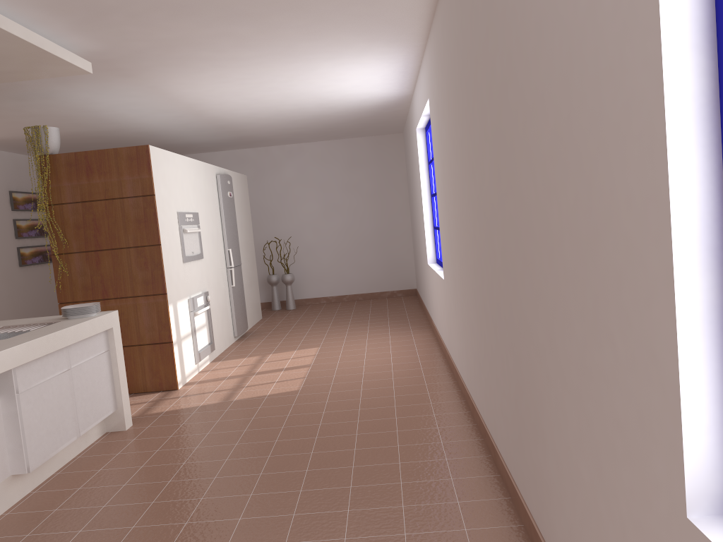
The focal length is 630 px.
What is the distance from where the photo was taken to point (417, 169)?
6.96m

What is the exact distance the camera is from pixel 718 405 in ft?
3.34

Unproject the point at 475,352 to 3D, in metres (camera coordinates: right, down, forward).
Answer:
(0.64, 0.46, 3.50)

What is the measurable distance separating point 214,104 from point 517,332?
4.71 metres

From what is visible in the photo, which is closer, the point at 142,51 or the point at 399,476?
the point at 399,476

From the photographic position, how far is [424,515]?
2.61 meters

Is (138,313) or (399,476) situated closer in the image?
(399,476)

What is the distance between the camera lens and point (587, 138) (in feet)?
4.42

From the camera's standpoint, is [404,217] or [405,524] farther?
[404,217]

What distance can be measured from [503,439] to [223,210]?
4940 millimetres

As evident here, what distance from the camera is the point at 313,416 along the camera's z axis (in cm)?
409

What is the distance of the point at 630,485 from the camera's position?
4.21 ft

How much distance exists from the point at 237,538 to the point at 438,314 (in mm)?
3650

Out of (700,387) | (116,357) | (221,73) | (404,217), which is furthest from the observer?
(404,217)

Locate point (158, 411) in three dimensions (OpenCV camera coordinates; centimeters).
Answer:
(-148, 102, 457)

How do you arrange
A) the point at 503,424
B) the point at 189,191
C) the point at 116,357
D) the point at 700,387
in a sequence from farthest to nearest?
1. the point at 189,191
2. the point at 116,357
3. the point at 503,424
4. the point at 700,387

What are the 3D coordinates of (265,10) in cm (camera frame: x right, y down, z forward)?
(-55, -150, 360)

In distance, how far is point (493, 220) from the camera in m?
2.57

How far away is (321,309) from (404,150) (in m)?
2.73

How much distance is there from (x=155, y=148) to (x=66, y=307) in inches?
65.6

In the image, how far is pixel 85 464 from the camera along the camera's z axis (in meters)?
3.60

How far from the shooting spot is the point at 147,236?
5042mm

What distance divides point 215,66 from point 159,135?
10.5 ft
